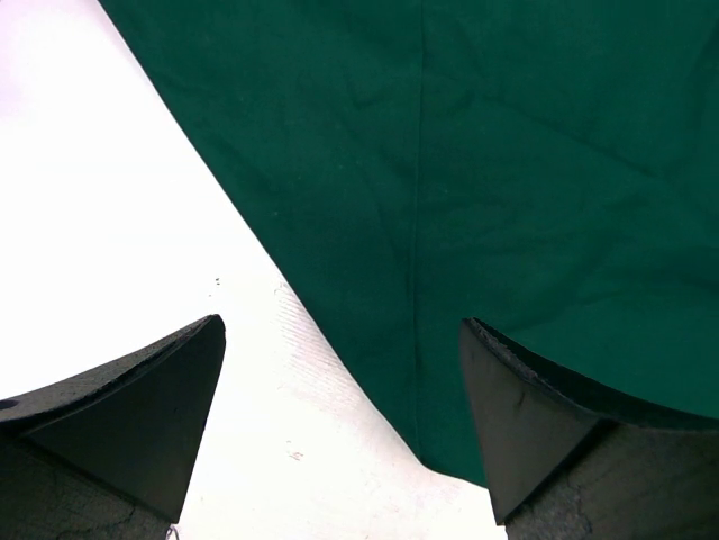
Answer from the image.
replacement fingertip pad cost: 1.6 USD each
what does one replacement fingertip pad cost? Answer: 1.6 USD
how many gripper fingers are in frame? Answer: Two
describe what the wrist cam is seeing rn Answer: A creased dark green cloth lies across a white, slightly marked surface, with two dark gripper fingers reaching in from the bottom corners.
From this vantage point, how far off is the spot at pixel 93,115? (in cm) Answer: ~27.1 centimetres
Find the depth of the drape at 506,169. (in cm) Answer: ~28.2 centimetres
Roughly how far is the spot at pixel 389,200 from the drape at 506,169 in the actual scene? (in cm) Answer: ~7.7 centimetres
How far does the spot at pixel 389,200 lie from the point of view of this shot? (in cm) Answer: ~28.4 centimetres
